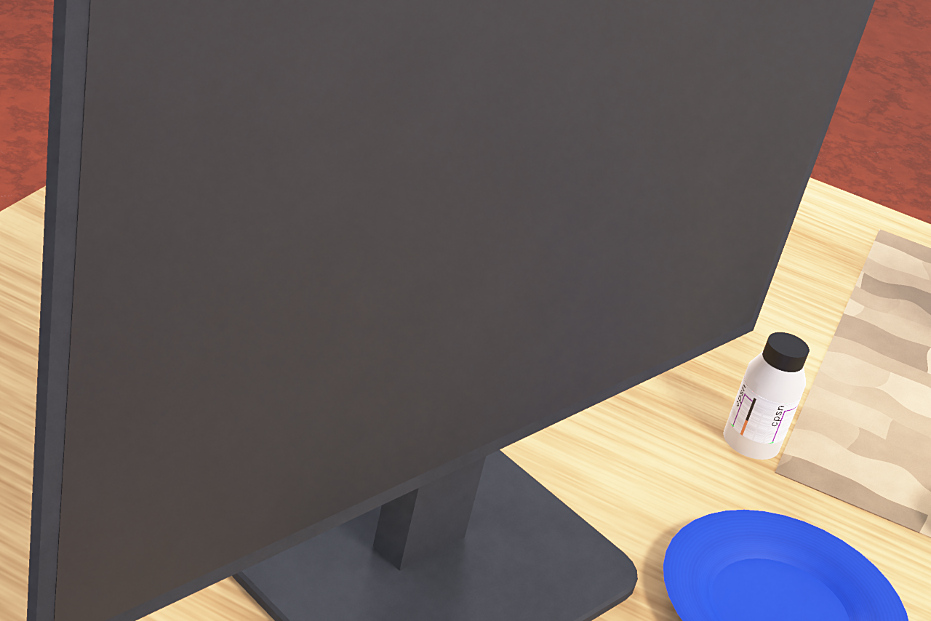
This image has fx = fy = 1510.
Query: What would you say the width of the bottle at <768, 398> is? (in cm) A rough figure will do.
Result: 4
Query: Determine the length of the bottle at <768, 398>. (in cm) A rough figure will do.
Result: 9
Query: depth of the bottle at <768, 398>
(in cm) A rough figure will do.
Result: 106
